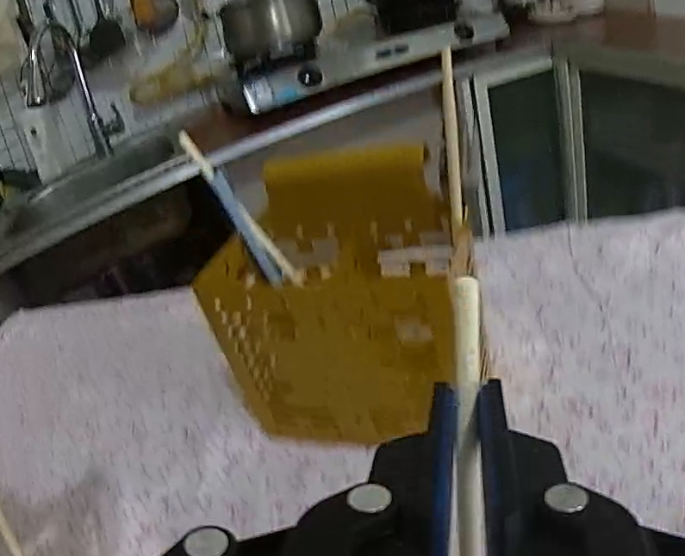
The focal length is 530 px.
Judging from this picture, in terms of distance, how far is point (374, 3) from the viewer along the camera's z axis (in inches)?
50.52

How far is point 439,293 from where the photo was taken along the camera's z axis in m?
0.246

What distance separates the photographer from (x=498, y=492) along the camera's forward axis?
7.9 centimetres

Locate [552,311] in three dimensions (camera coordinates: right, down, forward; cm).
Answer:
(15.9, 2.6, 38.2)

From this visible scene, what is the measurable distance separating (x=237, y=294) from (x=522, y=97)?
119.9 cm

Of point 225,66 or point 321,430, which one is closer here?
point 321,430

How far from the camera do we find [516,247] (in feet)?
1.531

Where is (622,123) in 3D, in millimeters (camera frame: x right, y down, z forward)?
(704, -401, 1181)

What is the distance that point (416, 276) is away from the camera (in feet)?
0.799

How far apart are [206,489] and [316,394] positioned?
11.0 centimetres

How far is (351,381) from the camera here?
0.299 metres

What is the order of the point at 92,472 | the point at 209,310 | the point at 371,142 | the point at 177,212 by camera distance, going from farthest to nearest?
the point at 371,142
the point at 177,212
the point at 92,472
the point at 209,310

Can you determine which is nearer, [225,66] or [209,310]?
[209,310]

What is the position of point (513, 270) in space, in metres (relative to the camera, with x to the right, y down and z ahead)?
(0.146, -0.006, 0.440)

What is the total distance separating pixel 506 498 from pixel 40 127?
1.523 meters

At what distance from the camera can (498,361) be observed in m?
0.360

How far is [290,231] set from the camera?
346mm

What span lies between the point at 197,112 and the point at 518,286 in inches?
48.78

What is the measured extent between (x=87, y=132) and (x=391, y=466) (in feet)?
5.061

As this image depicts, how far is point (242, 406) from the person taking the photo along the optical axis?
39.3cm

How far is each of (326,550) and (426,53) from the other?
1.246 meters

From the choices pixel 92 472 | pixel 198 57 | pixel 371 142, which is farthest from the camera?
pixel 198 57
